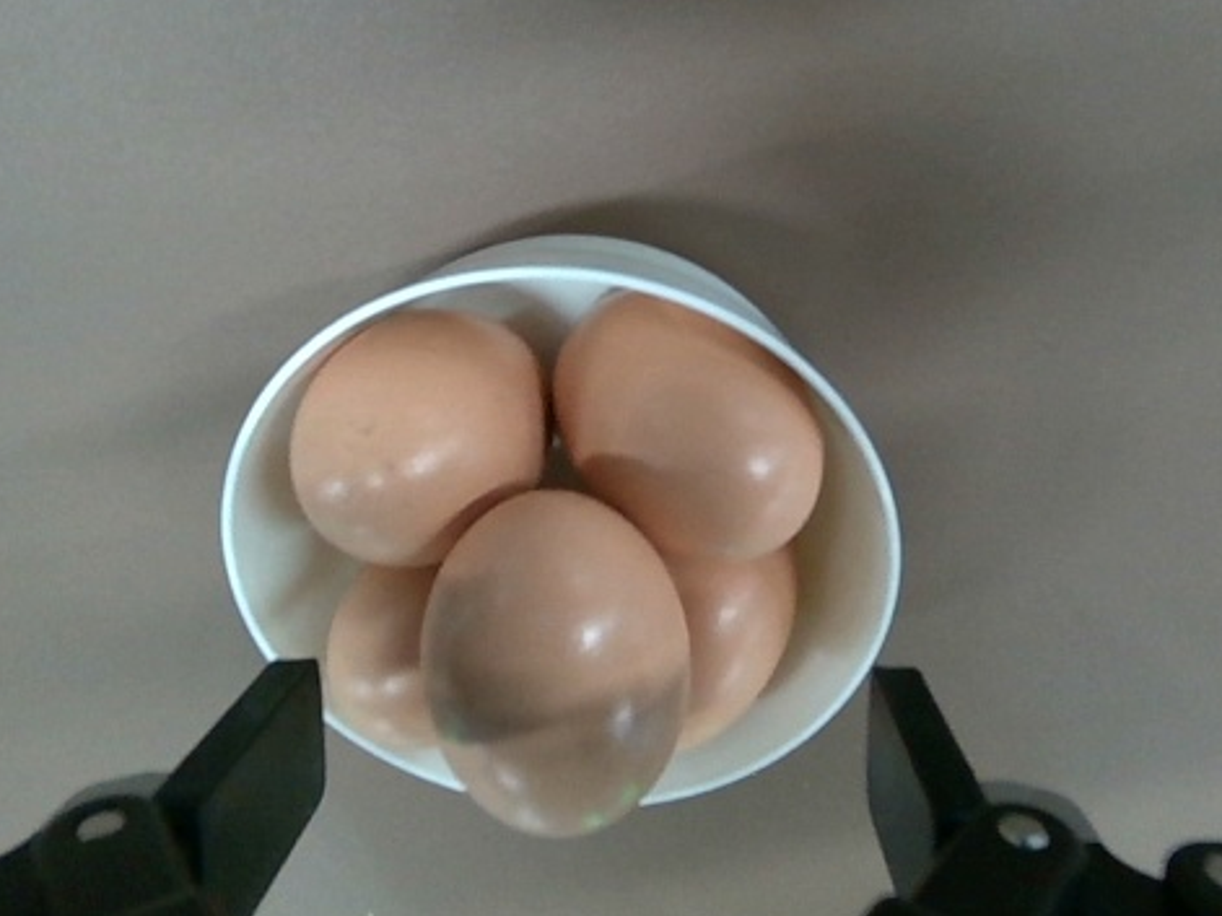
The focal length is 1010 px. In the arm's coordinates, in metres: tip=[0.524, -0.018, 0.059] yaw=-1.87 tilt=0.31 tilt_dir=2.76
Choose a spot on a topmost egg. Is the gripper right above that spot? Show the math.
Topmost egg: pixel (559, 660)
Going straight down, the gripper lands at: (604, 693)
Gap right in the picture ≈ -0.006 m
Gap up in the picture ≈ 0.014 m
Picture right, in the arm's axes = (cos(yaw), sin(yaw)) = (cos(-1.87), sin(-1.87)) = (-0.295, -0.956)
Picture up, in the arm's axes = (-sin(yaw), cos(yaw)) = (0.956, -0.295)
Move = gap right * picture right + gap up * picture up = -0.006 * (-0.295, -0.956) + 0.014 * (0.956, -0.295) = (0.015, 0.002) m
Target = tip + move = (0.524, -0.018) + (0.015, 0.002) = (0.539, -0.016) m
Distance to move = sqrt(0.015^2 + 0.002^2) = 0.015 m
Lined up (within 0.02 m)? 0.015 < 0.02, so yes
